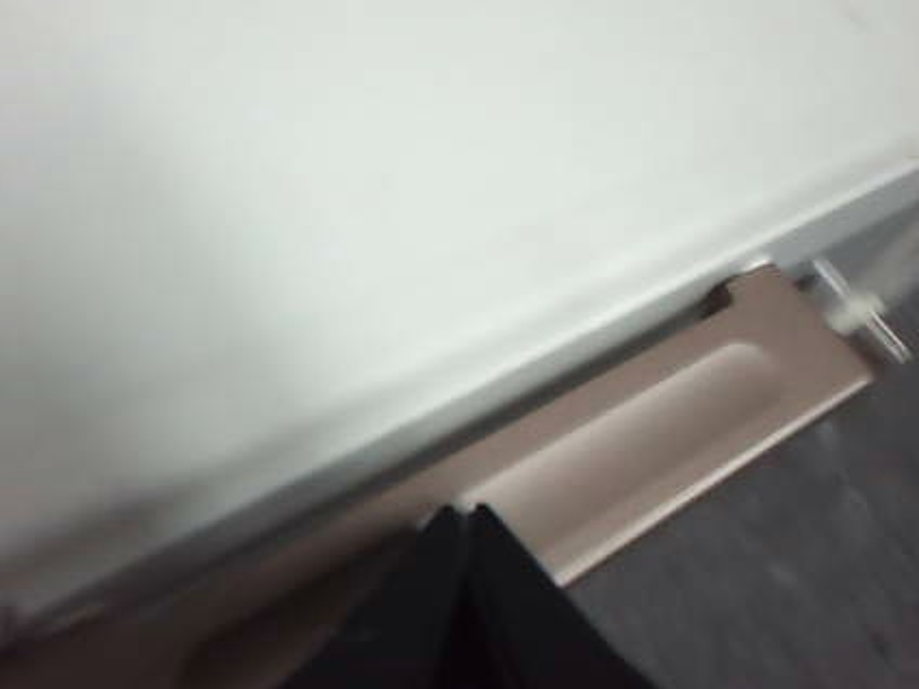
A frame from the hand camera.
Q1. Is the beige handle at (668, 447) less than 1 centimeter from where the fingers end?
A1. No

